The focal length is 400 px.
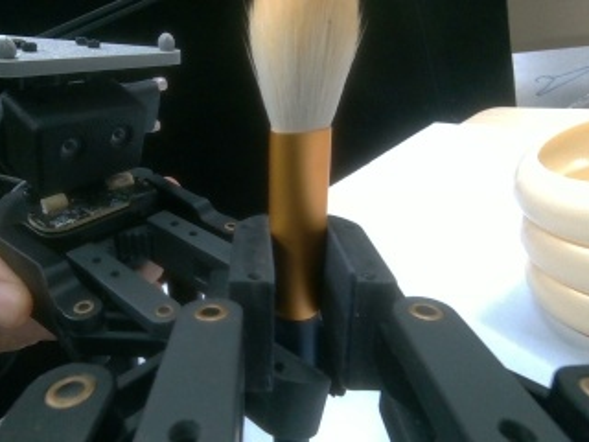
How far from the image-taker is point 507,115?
1.779 feet

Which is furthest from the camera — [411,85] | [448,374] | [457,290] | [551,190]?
[411,85]

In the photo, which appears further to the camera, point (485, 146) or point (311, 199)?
point (485, 146)

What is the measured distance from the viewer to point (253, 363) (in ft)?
0.24

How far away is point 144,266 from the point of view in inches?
6.32

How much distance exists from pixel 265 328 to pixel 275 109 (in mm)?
45

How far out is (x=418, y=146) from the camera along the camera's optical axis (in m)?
0.55

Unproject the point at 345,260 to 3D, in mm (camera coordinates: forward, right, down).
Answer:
(82, 10, 8)

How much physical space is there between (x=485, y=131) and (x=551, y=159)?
297 mm

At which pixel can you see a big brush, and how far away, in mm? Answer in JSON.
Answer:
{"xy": [297, 185], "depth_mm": 89}

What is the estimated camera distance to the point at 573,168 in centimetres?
25.3

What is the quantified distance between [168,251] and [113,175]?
43 mm

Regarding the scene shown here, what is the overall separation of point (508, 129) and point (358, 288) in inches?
19.94

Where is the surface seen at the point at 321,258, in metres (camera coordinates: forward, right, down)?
(0.095, 0.006, 0.009)

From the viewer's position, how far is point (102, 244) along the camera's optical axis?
145 mm

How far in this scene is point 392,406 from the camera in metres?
0.07

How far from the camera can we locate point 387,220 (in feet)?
1.38

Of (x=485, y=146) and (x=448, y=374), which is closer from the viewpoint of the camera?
(x=448, y=374)
